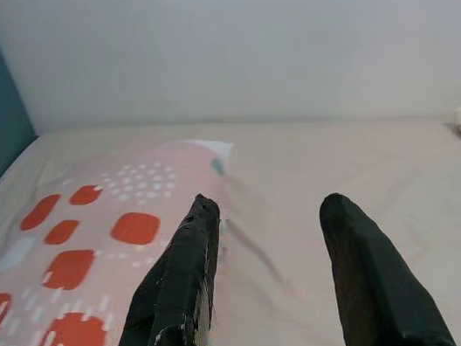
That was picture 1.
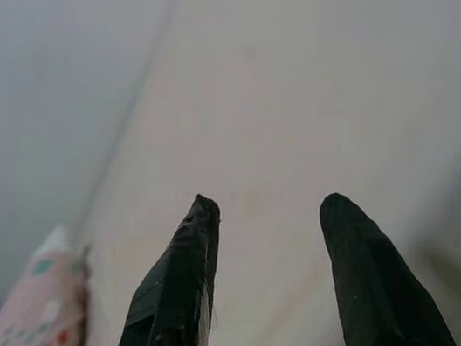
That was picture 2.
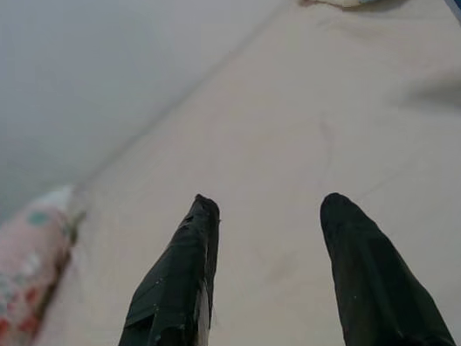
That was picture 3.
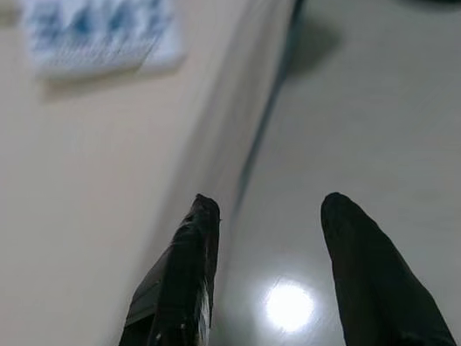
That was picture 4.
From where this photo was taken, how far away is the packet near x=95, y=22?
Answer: 41.5cm
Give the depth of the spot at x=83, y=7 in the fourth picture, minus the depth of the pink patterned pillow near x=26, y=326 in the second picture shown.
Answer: -16.5cm
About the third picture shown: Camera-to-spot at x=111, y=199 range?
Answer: 79.5cm
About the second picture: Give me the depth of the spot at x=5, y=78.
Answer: 86.2cm
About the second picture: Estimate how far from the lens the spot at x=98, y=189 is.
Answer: 103.2cm
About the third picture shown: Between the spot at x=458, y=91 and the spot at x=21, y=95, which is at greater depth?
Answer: the spot at x=21, y=95
